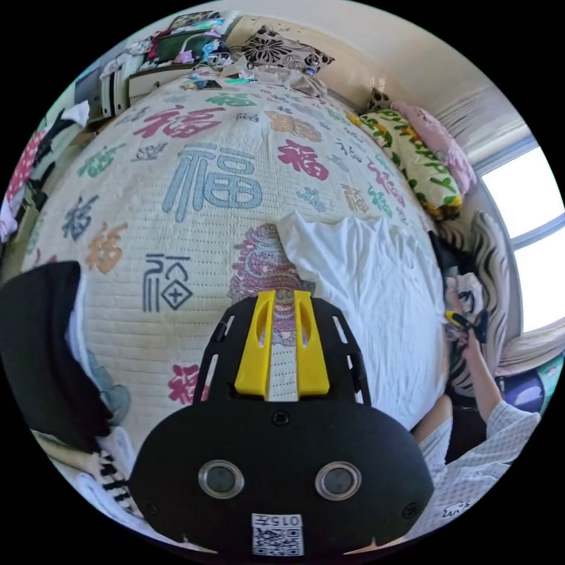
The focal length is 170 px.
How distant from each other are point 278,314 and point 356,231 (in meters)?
0.287

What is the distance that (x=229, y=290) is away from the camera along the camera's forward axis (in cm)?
24.8

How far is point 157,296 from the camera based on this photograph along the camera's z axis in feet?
0.651

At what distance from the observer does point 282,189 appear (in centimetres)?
34.1

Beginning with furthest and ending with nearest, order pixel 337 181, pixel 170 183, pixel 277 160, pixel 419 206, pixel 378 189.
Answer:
pixel 419 206, pixel 378 189, pixel 337 181, pixel 277 160, pixel 170 183

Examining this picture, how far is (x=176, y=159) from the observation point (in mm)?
245

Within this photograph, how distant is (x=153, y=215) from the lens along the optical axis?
0.697 feet

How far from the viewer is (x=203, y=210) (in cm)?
25.4

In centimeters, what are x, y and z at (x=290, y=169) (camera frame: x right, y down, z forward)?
(1.1, -31.7, 37.1)

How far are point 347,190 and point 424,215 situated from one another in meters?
0.985

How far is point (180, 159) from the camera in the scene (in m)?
0.249

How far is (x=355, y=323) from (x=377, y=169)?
0.825 meters

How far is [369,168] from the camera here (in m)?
0.603

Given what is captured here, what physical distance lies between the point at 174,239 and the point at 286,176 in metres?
0.299

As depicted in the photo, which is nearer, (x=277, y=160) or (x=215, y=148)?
(x=215, y=148)

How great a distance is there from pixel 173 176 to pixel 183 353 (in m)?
0.326

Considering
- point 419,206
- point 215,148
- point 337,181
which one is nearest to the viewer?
point 215,148

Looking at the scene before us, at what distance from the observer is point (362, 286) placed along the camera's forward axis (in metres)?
0.364

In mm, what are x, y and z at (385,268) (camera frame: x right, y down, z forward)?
(284, -60, 422)

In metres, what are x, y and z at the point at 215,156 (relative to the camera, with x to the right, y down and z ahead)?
(-0.161, -0.303, 0.285)

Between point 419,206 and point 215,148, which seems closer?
point 215,148

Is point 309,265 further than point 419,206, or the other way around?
point 419,206

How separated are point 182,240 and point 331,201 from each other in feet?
1.225
